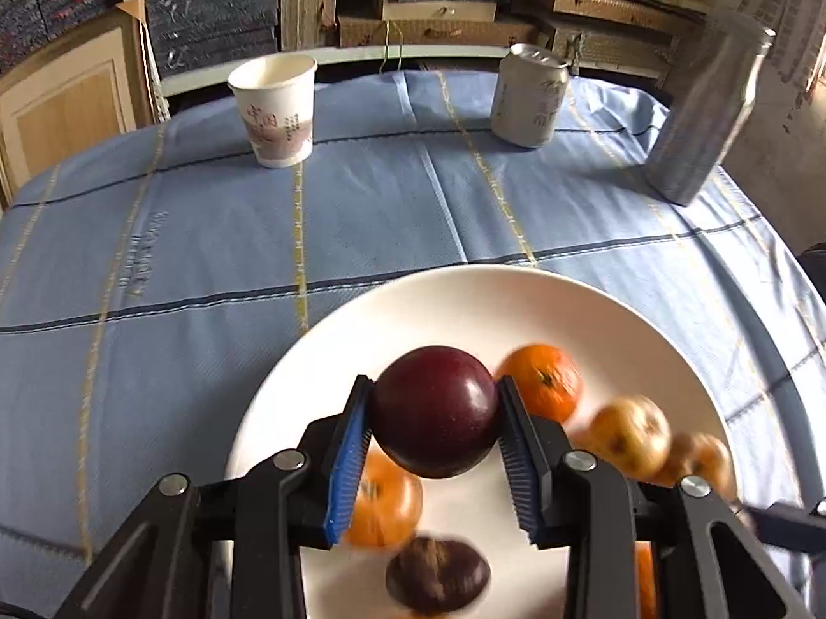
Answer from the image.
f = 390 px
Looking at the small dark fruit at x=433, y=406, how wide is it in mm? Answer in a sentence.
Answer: The span of the small dark fruit at x=433, y=406 from edge to edge is 36 mm.
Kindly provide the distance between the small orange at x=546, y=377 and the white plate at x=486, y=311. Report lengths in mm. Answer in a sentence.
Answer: The segment joining the small orange at x=546, y=377 and the white plate at x=486, y=311 has a length of 59 mm.
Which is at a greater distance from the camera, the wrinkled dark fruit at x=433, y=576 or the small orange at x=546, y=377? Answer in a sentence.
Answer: Measured from the camera, the farther of the wrinkled dark fruit at x=433, y=576 and the small orange at x=546, y=377 is the small orange.
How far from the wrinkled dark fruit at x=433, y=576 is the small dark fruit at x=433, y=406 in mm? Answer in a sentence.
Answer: Measured in 3D, the distance from the small dark fruit at x=433, y=406 to the wrinkled dark fruit at x=433, y=576 is 80 mm.
